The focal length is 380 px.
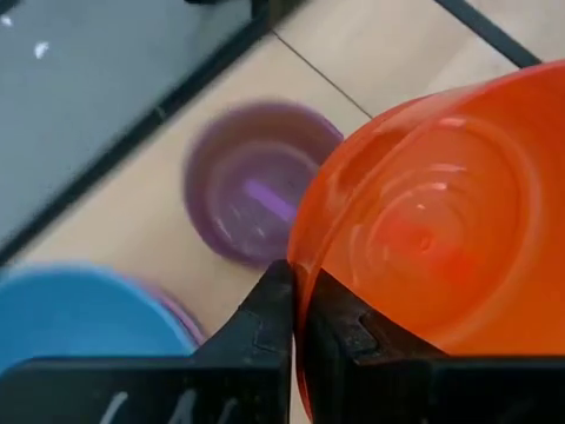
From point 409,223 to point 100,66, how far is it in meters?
1.373

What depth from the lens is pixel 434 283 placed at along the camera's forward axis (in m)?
0.141

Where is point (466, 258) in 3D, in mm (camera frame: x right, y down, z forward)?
(66, 17, 141)

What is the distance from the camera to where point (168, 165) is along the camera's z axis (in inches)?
12.04

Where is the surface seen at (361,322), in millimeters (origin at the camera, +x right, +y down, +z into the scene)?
(15, 20, 71)

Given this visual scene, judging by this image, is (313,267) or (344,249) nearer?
(313,267)

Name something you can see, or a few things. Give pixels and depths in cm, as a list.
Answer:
- purple bowl (259, 177): 29.8 cm

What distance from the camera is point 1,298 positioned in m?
0.173

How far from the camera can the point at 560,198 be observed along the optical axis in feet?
0.453

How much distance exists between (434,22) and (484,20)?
0.057 metres

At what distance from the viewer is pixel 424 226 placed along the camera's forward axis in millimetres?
135

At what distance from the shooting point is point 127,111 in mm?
1216

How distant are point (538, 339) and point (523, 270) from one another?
2.5 cm

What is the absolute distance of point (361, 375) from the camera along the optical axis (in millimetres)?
57

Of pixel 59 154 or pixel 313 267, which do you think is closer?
pixel 313 267

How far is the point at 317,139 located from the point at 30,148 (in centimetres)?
121.4

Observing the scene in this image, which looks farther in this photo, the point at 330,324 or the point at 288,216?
the point at 288,216

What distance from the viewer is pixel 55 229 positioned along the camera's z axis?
28.5 centimetres
